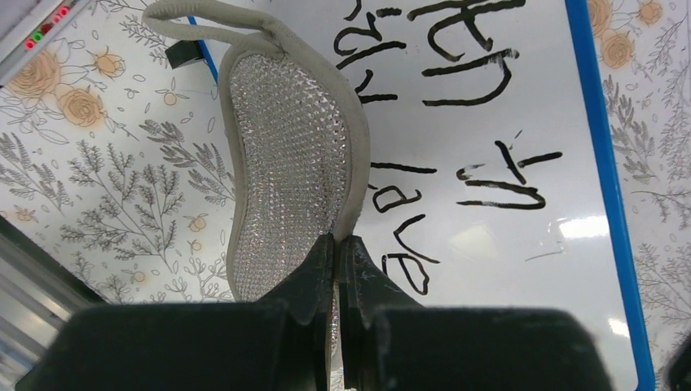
Relative to the camera, the spot at pixel column 350, row 256 sits at a depth of 112 millimetres.
From where the picture was taken, the spot at pixel column 201, row 217 is about 285 millimetres away.
The distance from the camera to the spot at pixel column 207, row 203 is 284 millimetres.
The spot at pixel column 184, row 120 lies at roughly 269 millimetres from the camera.
From the camera, the spot at pixel column 629, row 33 is more distant than the spot at pixel column 238, row 270 by 139 millimetres.
Seen from the camera, the spot at pixel column 209, row 292 lies at a depth of 299 millimetres.
The distance separating the spot at pixel column 184, row 120 and the spot at pixel column 209, row 292 is roughly 144 millimetres.
